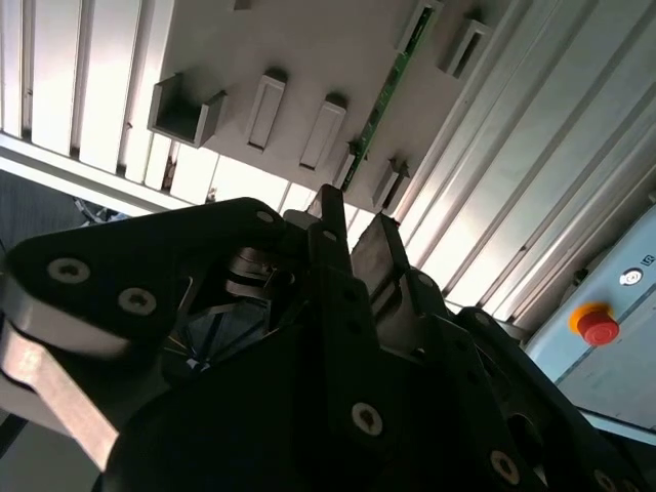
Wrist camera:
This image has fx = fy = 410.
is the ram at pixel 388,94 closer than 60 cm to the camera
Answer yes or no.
yes

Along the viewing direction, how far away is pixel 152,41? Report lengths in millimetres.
293 mm

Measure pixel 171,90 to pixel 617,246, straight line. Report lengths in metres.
0.366 m

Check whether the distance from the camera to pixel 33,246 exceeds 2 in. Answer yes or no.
yes

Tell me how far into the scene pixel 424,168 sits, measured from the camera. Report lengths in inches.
13.2 in

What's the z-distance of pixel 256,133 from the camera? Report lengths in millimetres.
310 mm

